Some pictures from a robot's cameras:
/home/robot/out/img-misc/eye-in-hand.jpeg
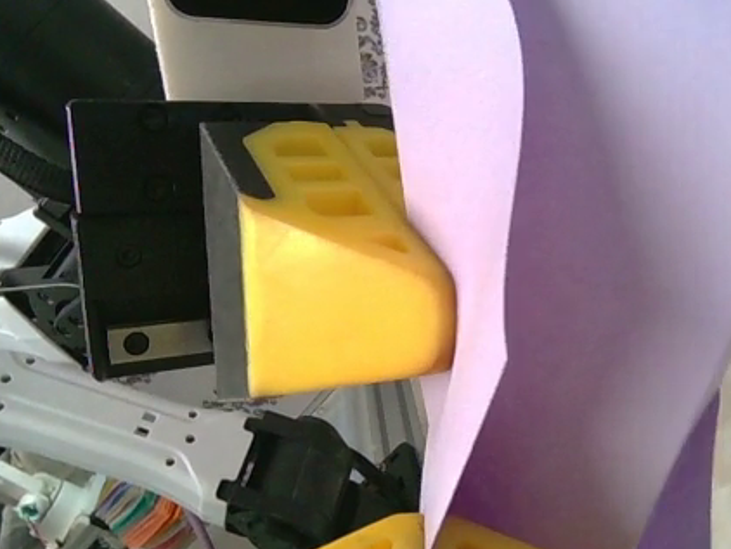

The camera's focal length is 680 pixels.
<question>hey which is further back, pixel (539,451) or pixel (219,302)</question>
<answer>Pixel (219,302) is farther.</answer>
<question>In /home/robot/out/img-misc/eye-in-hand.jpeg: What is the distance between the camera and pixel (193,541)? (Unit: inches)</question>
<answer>Close to 34.0 inches.</answer>
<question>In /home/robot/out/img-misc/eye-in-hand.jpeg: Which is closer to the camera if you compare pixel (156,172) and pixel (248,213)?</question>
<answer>That's pixel (248,213).</answer>
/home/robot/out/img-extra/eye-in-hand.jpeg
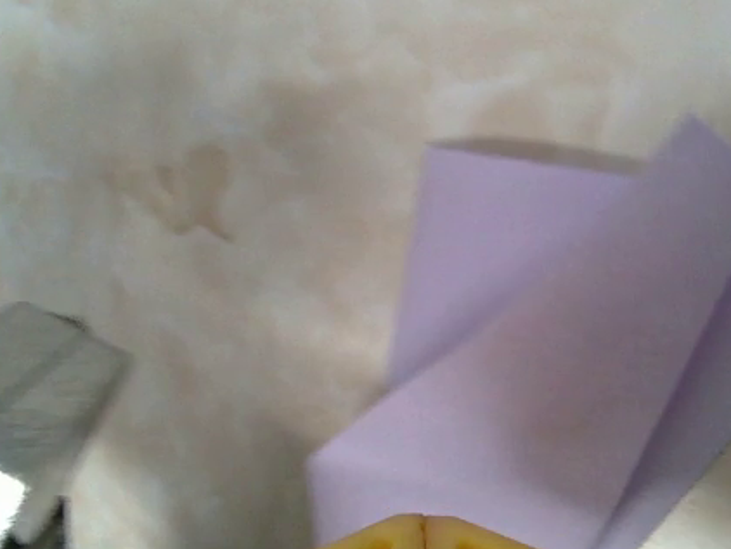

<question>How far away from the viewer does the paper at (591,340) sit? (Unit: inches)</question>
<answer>It's roughly 4.4 inches from the lens.</answer>
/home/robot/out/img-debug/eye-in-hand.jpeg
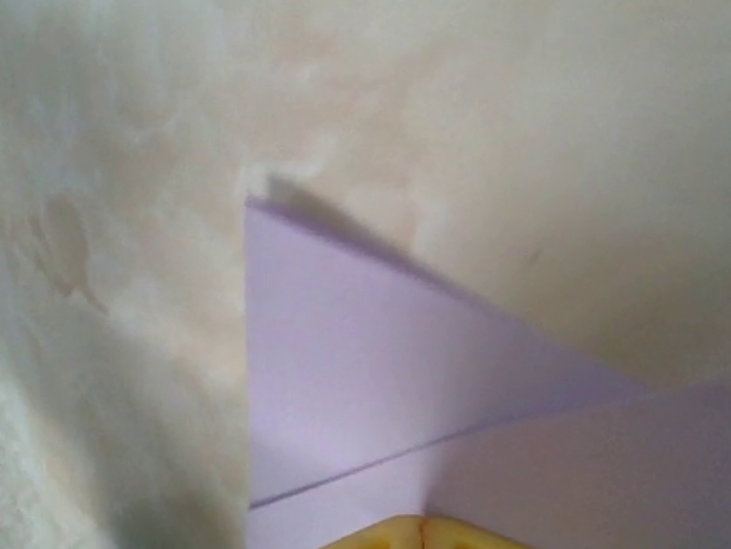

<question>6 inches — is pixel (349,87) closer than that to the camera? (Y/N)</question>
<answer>Y</answer>
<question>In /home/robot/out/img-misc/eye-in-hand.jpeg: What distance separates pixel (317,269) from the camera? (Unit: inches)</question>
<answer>I'd estimate 4.1 inches.</answer>
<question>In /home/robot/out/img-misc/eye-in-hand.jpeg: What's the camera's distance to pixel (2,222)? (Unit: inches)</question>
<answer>Somewhere near 13.4 inches.</answer>
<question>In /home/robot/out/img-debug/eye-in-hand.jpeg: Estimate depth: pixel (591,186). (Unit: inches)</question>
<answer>It's about 2.4 inches away.</answer>
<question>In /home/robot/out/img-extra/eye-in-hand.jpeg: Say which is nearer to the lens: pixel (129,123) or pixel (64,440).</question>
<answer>The nearer one is pixel (64,440).</answer>
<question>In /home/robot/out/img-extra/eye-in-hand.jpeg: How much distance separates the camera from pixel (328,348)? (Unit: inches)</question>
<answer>Roughly 6.3 inches.</answer>
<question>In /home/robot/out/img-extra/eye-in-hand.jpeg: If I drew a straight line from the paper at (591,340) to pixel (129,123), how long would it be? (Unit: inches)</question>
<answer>roughly 6.8 inches</answer>
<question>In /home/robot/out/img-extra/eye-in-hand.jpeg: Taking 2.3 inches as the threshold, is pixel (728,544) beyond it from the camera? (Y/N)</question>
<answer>Y</answer>
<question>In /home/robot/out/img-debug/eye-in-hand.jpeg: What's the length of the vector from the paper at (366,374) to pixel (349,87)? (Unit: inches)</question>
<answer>My estimate is 1.5 inches.</answer>
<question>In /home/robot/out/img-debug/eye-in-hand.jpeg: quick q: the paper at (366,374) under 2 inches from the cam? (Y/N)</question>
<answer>N</answer>
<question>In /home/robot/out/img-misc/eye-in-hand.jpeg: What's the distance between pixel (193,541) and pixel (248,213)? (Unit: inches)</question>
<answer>Looks like 33.6 inches.</answer>
